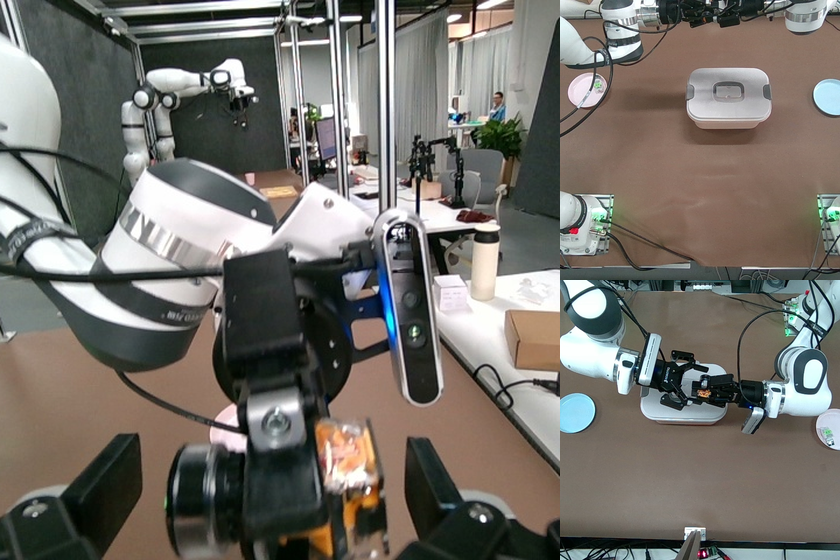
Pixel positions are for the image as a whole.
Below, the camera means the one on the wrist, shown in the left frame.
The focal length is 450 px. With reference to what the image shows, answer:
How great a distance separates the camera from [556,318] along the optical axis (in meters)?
1.000

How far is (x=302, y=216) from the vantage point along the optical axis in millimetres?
303

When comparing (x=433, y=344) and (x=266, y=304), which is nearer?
(x=266, y=304)

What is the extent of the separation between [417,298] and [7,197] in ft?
1.006

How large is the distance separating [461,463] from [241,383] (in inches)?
25.32

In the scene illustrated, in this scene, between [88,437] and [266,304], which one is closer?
[266,304]

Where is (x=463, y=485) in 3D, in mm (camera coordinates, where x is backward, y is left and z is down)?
(-673, -282, 315)

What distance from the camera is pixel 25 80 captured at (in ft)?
1.241

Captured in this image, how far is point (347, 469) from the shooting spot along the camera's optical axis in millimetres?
192

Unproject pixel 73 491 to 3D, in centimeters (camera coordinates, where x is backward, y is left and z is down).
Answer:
(-11.8, 5.3, 5.4)

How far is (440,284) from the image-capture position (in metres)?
1.282

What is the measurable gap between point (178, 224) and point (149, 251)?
2.8 cm

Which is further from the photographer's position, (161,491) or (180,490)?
(161,491)

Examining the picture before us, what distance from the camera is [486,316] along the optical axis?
1.185 metres

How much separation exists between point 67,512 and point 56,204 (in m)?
0.321

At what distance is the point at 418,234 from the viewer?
26.0 centimetres

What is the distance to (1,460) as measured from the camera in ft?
2.754
